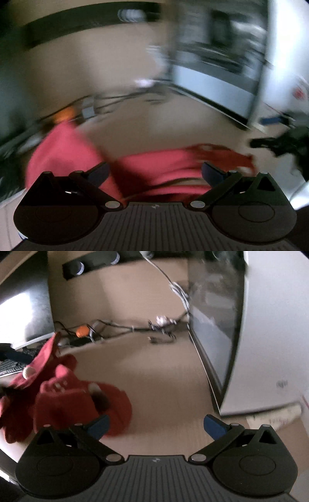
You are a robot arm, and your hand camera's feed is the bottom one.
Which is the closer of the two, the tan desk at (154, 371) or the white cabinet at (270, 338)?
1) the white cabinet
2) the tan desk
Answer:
1) the white cabinet
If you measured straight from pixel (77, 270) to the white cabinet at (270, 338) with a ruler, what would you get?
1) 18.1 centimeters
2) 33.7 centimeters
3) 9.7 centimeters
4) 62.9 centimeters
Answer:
4) 62.9 centimeters
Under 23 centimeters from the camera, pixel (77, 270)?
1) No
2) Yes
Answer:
1) No
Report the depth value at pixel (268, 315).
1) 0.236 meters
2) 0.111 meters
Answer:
2) 0.111 meters
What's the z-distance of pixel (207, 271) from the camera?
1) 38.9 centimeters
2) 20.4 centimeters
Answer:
2) 20.4 centimeters
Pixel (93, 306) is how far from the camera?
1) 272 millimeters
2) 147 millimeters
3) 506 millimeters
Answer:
3) 506 millimeters
